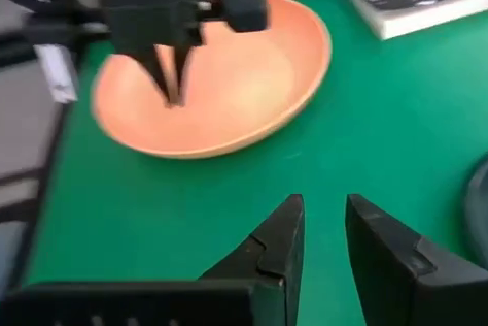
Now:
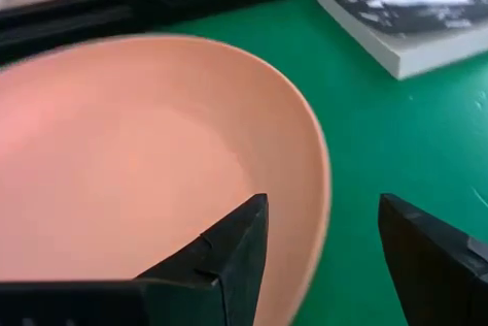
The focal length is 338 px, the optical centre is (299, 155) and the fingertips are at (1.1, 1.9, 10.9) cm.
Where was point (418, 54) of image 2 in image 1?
[398, 22]
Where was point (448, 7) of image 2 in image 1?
out of view
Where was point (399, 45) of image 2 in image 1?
[388, 17]
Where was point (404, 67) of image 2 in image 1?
[387, 32]
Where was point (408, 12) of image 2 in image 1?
out of view
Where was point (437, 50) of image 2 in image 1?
[411, 20]
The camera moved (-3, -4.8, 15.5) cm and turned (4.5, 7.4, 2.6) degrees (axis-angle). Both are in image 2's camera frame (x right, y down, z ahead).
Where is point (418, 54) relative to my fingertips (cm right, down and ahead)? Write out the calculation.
Match in image 1: (398, 22)
Lens distortion: small
Corrected for the turn = (398, 22) rotated by (-4.5, -7.4, -2.6) degrees = (345, 52)
Parallax in x = 345 − 418 = -73 px
Pixels from centre = 345 − 299 = 46 px
Depth = (focal length × move right − pixels from centre × move ahead) / parallax = (338 × (-3) − 46 × 15.5) / (-73) = (-1014 − 713) / (-73) = -1727 / (-73) = 23.7 cm
Right of the camera = (x − centre x) × depth / focal length = (418 − 299) × 23.7 / 338 = 8.3 cm
Down from the camera = (y − centre y) × depth / focal length = (54 − 155) × 23.7 / 338 = -7.1 cm
Offset = (right, down, depth) − fingertips = (8.3, -7.1, 23.7) − (1.1, 1.9, 10.9) = (7.2, -9.0, 12.8) cm
Between the fingers? no
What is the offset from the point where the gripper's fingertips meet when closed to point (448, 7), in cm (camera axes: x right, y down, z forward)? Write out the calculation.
Match in image 1: out of view, so can't triangulate
Estimated depth ≈ 26.7 cm
Right of the camera ≈ 11.9 cm
Down from the camera ≈ -11.8 cm
Offset = (right, down, depth) − fingertips = (11.9, -11.8, 26.7) − (1.1, 1.9, 10.9) = (10.8, -13.7, 15.8) cm
Between the fingers? no
